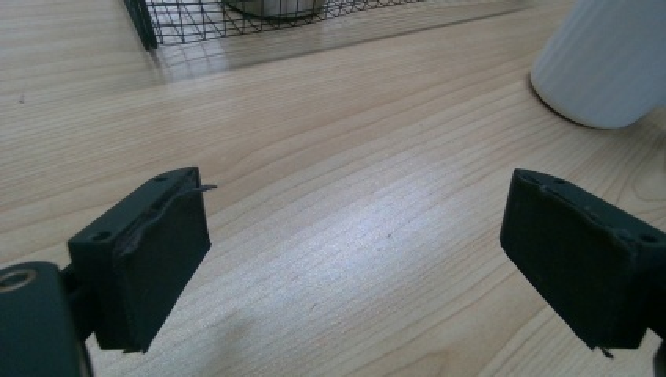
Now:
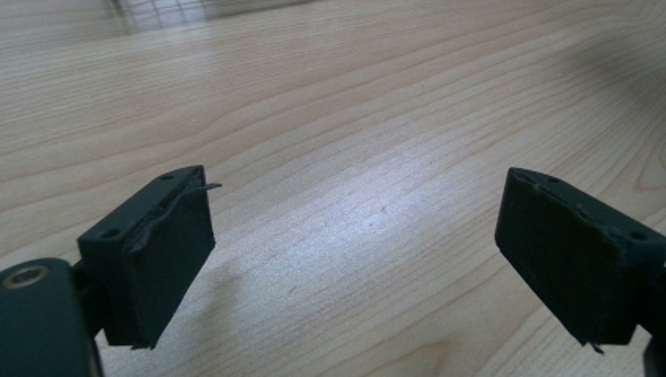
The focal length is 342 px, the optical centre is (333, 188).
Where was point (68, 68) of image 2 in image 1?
[116, 114]
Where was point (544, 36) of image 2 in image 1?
[528, 78]
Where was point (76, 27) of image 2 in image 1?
[121, 78]
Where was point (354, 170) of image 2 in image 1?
[363, 201]
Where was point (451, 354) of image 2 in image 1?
[451, 362]
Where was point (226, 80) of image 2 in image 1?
[251, 123]
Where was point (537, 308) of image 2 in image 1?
[527, 322]
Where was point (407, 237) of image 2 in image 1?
[411, 260]
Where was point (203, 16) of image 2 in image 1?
[228, 66]
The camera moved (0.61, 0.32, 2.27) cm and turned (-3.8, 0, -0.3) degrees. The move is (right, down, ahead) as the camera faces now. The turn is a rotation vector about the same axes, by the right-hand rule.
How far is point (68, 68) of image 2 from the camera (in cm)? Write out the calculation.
In image 1: (116, 114)
Lens distortion: small
Without the rotation = (116, 114) rotated by (3.8, 0, 0.3) degrees = (113, 89)
Parallax in x = 113 - 68 = 45 px
Pixels from centre = 113 - 333 = -220 px
Depth = (focal length * move right - pixels from centre * move ahead) / parallax = (342 * 0.61 - (-220) * 2.27) / 45 = (208.62 - (-499.4)) / 45 = 708.02 / 45 = 15.7 cm
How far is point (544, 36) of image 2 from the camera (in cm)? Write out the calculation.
In image 1: (528, 78)
Lens distortion: small
Without the rotation = (528, 78) rotated by (3.8, 0, 0.3) degrees = (533, 53)
Parallax in y = 53 - 36 = 17 px
Pixels from centre = 53 - 188 = -135 px
Depth = (focal length * move down - pixels from centre * move ahead) / parallax = (342 * 0.32 - (-135) * 2.27) / 17 = (109.44 - (-306.45)) / 17 = 415.89 / 17 = 24.5 cm
